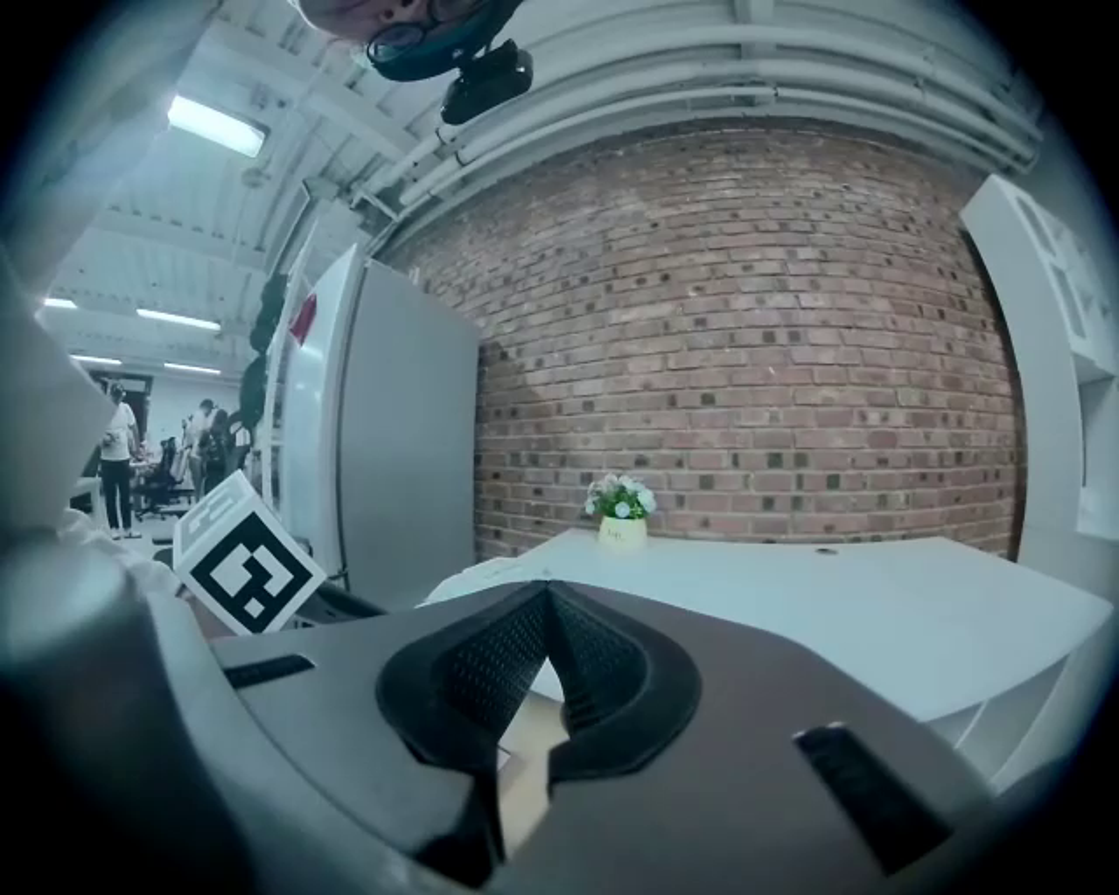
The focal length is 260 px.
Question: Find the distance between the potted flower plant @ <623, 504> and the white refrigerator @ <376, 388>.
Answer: 0.678 metres.

